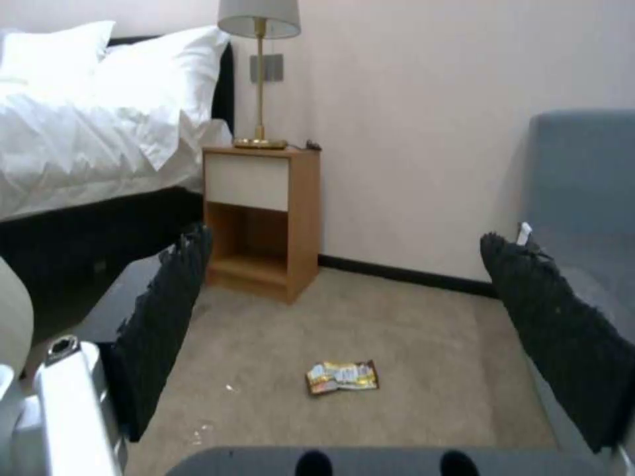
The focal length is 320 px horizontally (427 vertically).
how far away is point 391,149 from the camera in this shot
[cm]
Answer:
140.2cm
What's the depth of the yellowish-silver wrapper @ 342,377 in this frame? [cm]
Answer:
86.6cm
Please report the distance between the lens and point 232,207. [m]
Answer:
1.433m
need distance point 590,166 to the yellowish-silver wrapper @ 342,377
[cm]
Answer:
95.1cm
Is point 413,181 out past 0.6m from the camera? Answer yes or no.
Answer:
Yes
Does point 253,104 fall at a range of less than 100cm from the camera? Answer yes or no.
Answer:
No
